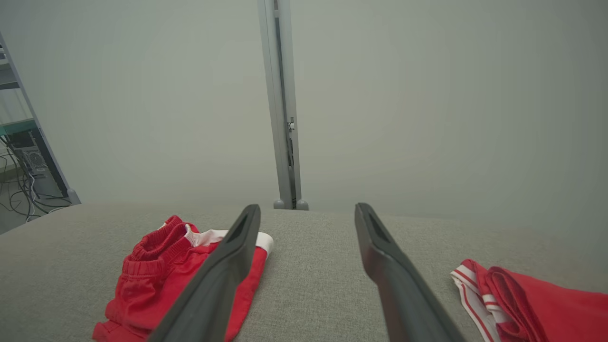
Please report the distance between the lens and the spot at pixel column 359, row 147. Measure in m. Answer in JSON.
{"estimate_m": 0.649}
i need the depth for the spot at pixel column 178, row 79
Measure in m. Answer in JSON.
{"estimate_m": 0.672}
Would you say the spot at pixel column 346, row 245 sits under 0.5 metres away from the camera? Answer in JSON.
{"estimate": true}
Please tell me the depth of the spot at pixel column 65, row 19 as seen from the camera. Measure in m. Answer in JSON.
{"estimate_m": 0.656}
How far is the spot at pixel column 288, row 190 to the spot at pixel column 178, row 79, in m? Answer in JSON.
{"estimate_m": 0.457}
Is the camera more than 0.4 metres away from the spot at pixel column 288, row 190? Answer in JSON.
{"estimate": true}
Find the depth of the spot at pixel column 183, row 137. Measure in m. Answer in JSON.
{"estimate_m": 0.746}
